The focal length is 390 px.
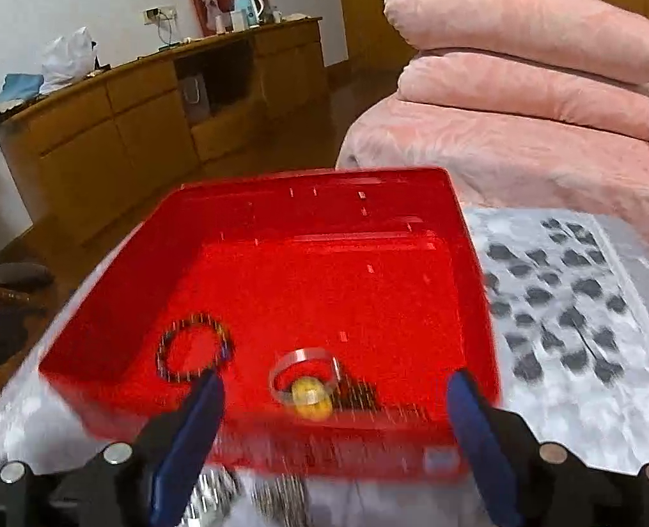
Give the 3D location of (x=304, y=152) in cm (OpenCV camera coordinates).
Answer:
(-9.8, -54.2, 187.1)

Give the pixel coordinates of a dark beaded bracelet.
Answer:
(193, 348)

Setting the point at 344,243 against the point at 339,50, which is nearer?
the point at 344,243

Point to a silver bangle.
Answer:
(304,373)

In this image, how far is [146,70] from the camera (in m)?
1.431

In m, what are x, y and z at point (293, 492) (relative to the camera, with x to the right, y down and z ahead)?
(-0.016, 0.114, 0.173)

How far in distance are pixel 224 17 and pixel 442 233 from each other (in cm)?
217.7

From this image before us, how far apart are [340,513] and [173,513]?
0.129 meters

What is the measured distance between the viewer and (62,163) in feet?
3.993

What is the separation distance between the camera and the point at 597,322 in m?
0.231

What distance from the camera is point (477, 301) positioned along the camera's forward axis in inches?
7.57

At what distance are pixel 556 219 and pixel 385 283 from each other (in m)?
0.193

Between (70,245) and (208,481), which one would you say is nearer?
(208,481)

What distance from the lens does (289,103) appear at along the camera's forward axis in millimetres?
2345

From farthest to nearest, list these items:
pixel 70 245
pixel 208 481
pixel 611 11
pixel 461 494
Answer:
1. pixel 70 245
2. pixel 611 11
3. pixel 208 481
4. pixel 461 494

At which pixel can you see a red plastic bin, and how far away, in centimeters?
(399, 204), 32.8 centimeters

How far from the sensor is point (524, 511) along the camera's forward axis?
0.189ft

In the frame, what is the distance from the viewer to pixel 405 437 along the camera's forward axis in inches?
5.60

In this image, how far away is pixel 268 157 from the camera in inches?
73.44

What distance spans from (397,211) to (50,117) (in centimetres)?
142.5

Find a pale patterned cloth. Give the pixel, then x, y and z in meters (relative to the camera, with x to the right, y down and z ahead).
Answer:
[591, 345], at (0.180, 0.054, 0.218)
